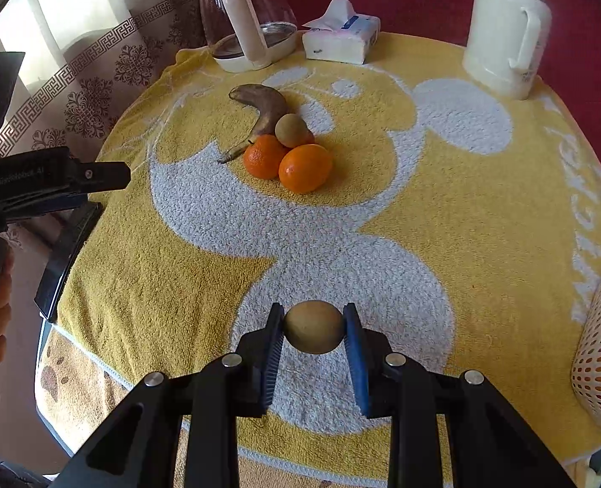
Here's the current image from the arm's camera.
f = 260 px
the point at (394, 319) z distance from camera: 16 cm
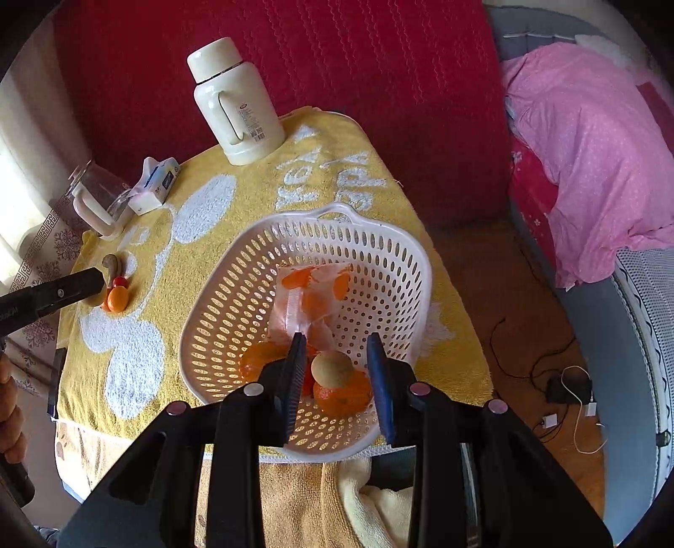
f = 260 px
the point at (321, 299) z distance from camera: 19 cm
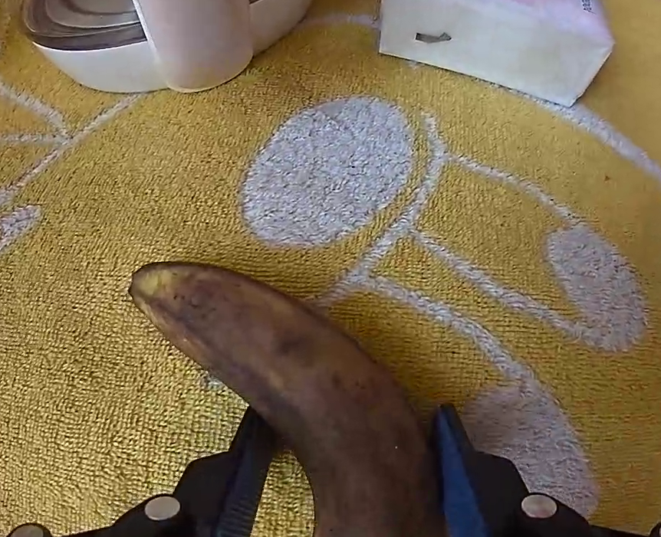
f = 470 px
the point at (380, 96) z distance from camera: 18 cm
